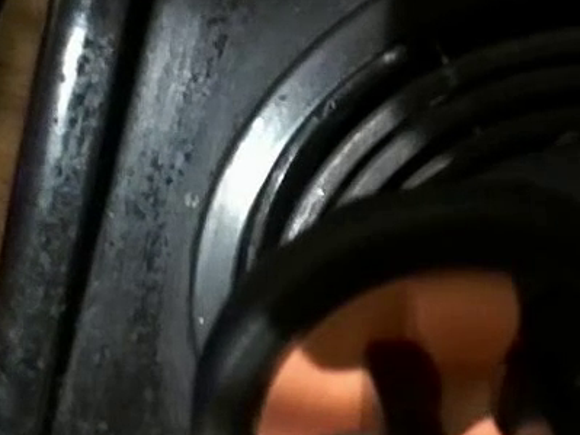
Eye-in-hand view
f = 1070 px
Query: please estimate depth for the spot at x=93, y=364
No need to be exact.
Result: around 35 centimeters
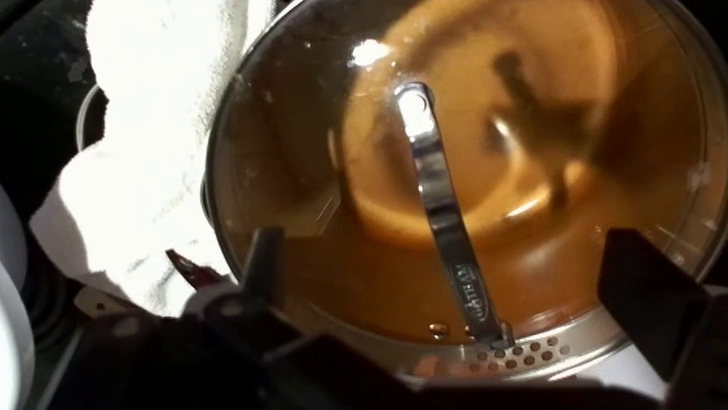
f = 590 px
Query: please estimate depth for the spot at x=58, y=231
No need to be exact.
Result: around 36 centimeters
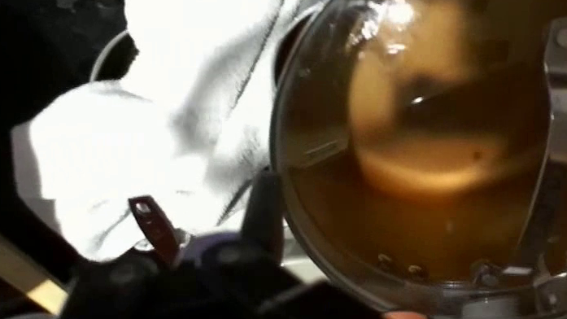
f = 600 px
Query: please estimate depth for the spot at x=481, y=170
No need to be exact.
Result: around 31 centimeters
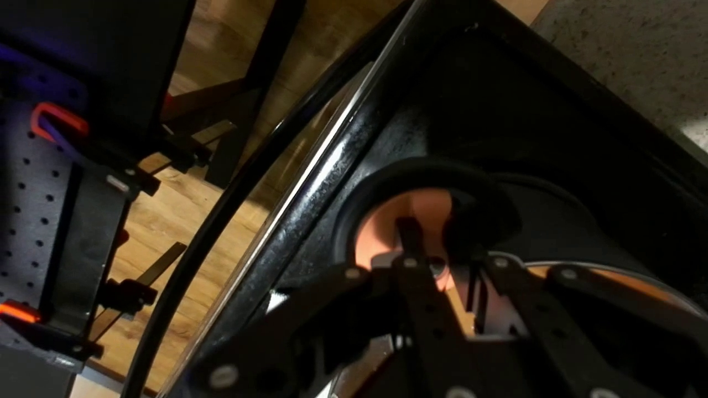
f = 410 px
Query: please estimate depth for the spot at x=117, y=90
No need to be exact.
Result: around 34 centimeters
